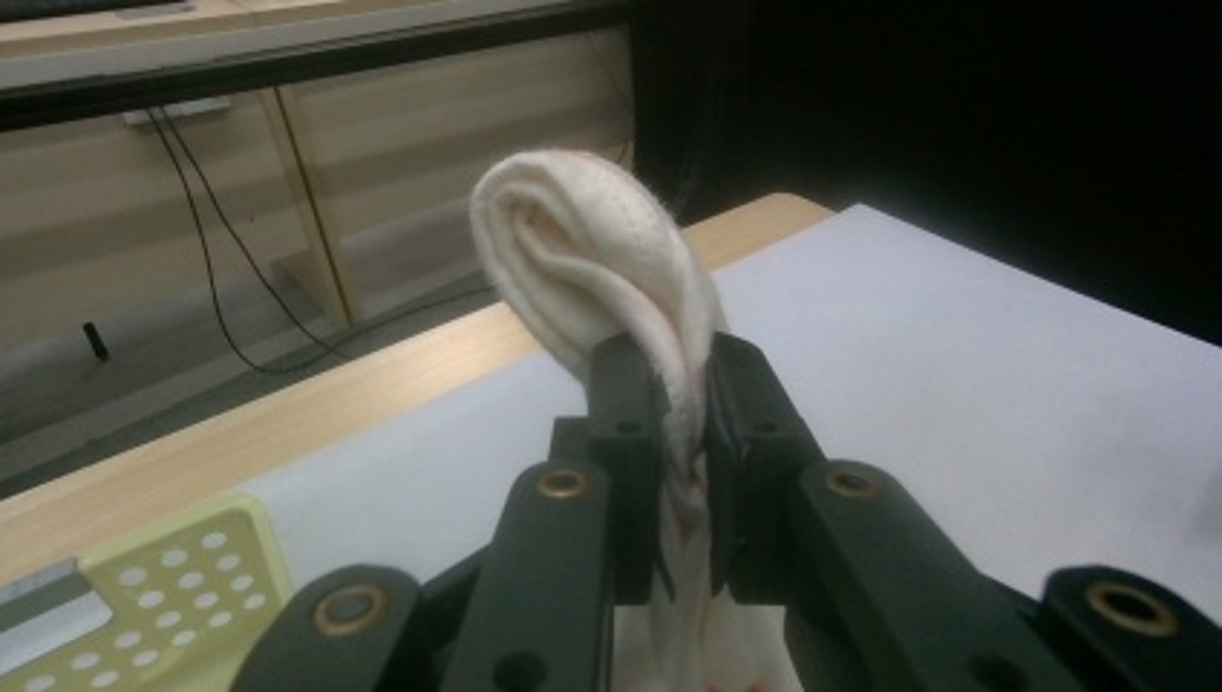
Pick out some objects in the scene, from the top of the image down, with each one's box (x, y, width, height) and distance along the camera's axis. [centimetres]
1. black cable: [669, 0, 83, 219]; 137.1 cm
2. white power strip: [124, 95, 107, 32]; 114.0 cm
3. green perforated tray: [0, 496, 291, 196]; 27.2 cm

